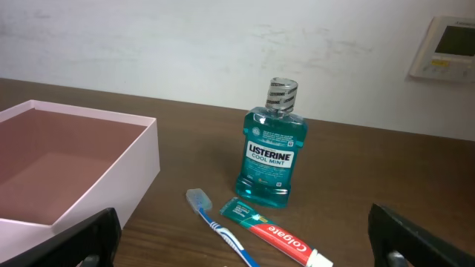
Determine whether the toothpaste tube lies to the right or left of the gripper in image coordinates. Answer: right
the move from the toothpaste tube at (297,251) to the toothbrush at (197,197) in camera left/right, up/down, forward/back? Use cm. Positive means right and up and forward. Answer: [-12.0, +4.0, +6.9]
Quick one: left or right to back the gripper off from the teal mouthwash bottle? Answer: left
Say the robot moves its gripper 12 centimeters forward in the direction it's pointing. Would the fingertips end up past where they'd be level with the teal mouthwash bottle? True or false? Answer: false
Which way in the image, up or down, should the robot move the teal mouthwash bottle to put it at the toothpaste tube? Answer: down
